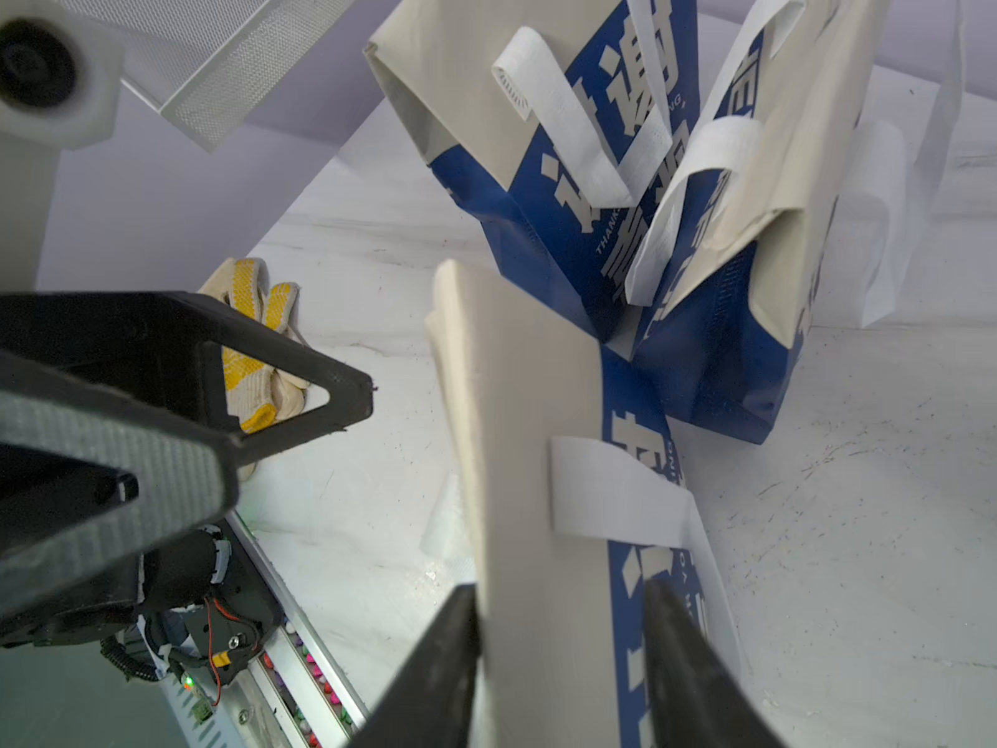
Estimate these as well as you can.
Say how far the tool tip is from the bag at (519, 86). [m] A rough figure will do. Return JSON.
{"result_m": 0.21}

